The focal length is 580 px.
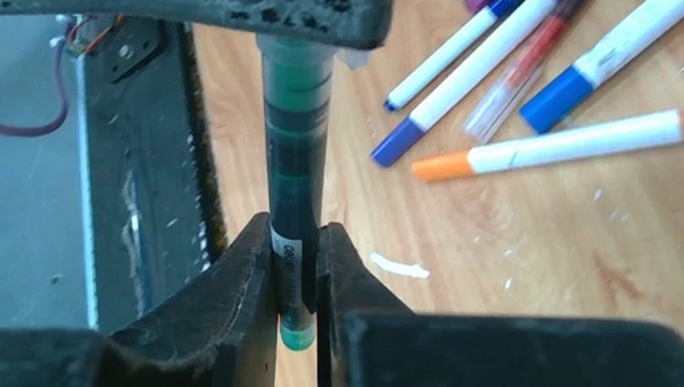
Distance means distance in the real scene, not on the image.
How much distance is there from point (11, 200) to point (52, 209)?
80mm

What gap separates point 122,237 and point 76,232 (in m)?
0.07

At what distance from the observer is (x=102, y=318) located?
0.42m

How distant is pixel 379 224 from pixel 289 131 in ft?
0.72

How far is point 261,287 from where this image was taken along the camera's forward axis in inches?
3.95

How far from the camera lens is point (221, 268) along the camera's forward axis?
105mm

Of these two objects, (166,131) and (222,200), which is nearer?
(222,200)

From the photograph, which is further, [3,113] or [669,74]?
[3,113]

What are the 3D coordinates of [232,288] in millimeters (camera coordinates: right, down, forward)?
(-18, 16, 96)

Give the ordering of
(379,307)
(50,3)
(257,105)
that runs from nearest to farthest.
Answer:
(50,3), (379,307), (257,105)

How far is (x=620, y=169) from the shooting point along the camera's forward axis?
0.24 m

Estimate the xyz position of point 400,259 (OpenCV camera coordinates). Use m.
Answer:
(0.029, 0.033, 0.294)

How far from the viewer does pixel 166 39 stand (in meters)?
0.44

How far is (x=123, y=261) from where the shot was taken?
0.42 metres

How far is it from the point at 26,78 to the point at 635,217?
0.56 m

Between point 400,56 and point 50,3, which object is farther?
point 400,56

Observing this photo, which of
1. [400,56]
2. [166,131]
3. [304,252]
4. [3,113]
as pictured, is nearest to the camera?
[304,252]

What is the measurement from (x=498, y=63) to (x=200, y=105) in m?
0.23

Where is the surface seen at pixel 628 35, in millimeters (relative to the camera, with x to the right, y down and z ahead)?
(118, -65, 236)

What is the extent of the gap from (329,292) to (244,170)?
281mm

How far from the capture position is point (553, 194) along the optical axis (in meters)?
0.26

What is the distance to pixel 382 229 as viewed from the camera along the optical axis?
0.994ft

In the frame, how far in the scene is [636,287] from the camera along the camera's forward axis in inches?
9.19
